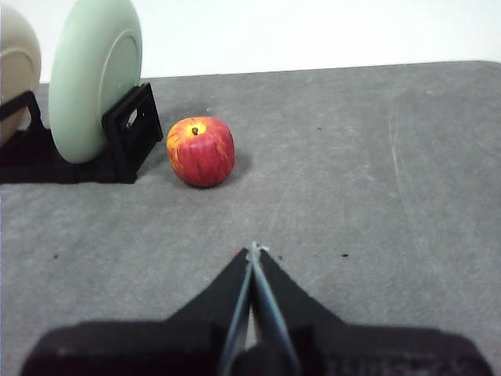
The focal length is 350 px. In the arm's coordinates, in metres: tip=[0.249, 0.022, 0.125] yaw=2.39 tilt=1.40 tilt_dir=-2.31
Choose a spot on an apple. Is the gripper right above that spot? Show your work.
Apple: at (199, 142)
Spot straight below the gripper: below the image
Gap right in the image ≈ -0.059 m
Gap up in the image ≈ 0.218 m
Image right, in the arm's axes = (cos(yaw), sin(yaw)) = (cos(2.39), sin(2.39)) = (-0.731, 0.683)
Image up, in the arm's axes = (-sin(yaw), cos(yaw)) = (-0.683, -0.731)
Move = gap right * image right + gap up * image up = -0.059 * (-0.731, 0.683) + 0.218 * (-0.683, -0.731) = (-0.106, -0.200) m
Target = tip + move = (0.249, 0.022) + (-0.106, -0.200) = (0.143, -0.178) m
Length of the move = sqrt((-0.106)^2 + (-0.200)^2) = 0.226 m
Lined up (within 0.02 m)? 0.226 >= 0.02, so no
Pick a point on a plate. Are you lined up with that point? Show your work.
Plate: at (98, 59)
Spot straight below the gripper: below the image
Gap right in the image ≈ -0.143 m
Gap up in the image ≈ 0.240 m
Image right, in the arm's axes = (cos(yaw), sin(yaw)) = (cos(2.39), sin(2.39)) = (-0.731, 0.683)
Image up, in the arm's axes = (-sin(yaw), cos(yaw)) = (-0.683, -0.731)
Move = gap right * image right + gap up * image up = -0.143 * (-0.731, 0.683) + 0.240 * (-0.683, -0.731) = (-0.059, -0.273) m
Target = tip + move = (0.249, 0.022) + (-0.059, -0.273) = (0.190, -0.251) m
Length of the move = sqrt((-0.059)^2 + (-0.273)^2) = 0.279 m
Lined up (within 0.02 m)? 0.279 >= 0.02, so no
